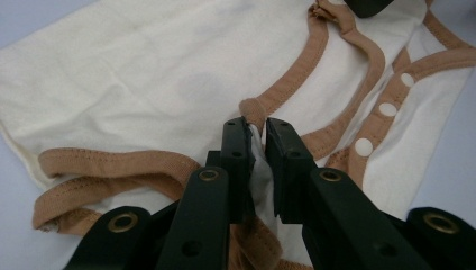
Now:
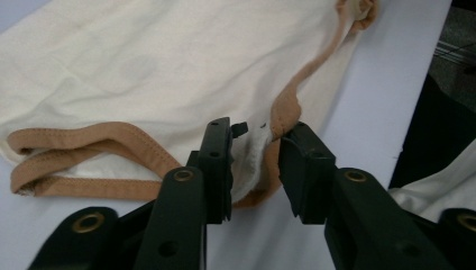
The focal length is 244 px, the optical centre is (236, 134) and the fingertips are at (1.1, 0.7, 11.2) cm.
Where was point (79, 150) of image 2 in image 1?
[119, 180]
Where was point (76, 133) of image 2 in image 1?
[120, 158]
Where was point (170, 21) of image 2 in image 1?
[238, 37]
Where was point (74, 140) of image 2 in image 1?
[116, 167]
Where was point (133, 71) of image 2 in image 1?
[191, 90]
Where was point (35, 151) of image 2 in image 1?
[68, 175]
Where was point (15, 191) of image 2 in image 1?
[37, 227]
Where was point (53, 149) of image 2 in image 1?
[90, 176]
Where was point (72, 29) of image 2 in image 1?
[127, 30]
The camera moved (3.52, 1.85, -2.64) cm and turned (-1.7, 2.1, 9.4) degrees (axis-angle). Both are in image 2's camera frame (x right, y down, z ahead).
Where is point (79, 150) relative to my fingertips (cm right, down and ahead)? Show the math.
In image 1: (119, 180)
Lens distortion: small
Without the rotation = (119, 180) rotated by (1.7, -2.1, -9.4) degrees = (117, 193)
Parallax in y = 193 − 150 = 43 px
Pixels from centre = 193 − 134 = 59 px
Depth = (focal length × move down − pixels from centre × move ahead) ÷ parallax = (244 × 1.85 − 59 × (-2.64)) ÷ 43 = (451.4 − (-155.76)) ÷ 43 = 607.16 ÷ 43 = 14.1 cm
Right of the camera = (x − centre x) × depth ÷ focal length = (79 − 236) × 14.1 ÷ 244 = -9.1 cm
Down from the camera = (y − centre y) × depth ÷ focal length = (150 − 134) × 14.1 ÷ 244 = 0.9 cm
From the fingertips = (right, down, depth) − fingertips = (-9.1, 0.9, 14.1) − (1.1, 0.7, 11.2) = (-10.2, 0.2, 2.9) cm
Between the fingers? no
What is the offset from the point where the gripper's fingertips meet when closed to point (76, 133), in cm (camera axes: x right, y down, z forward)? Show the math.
In image 1: (120, 158)
Lens distortion: small
Without the rotation = (120, 158) rotated by (1.7, -2.1, -9.4) degrees = (114, 171)
Parallax in x = 114 − 76 = 38 px
Pixels from centre = 114 − 236 = -122 px
Depth = (focal length × move right − pixels from centre × move ahead) ÷ parallax = (244 × 3.52 − (-122) × (-2.64)) ÷ 38 = (858.88 − 322.08) ÷ 38 = 536.8 ÷ 38 = 14.1 cm
Right of the camera = (x − centre x) × depth ÷ focal length = (76 − 236) × 14.1 ÷ 244 = -9.2 cm
Down from the camera = (y − centre y) × depth ÷ focal length = (133 − 134) × 14.1 ÷ 244 = -0.1 cm
From the fingertips = (right, down, depth) − fingertips = (-9.2, -0.1, 14.1) − (1.1, 0.7, 11.2) = (-10.3, -0.8, 2.9) cm
Between the fingers? no
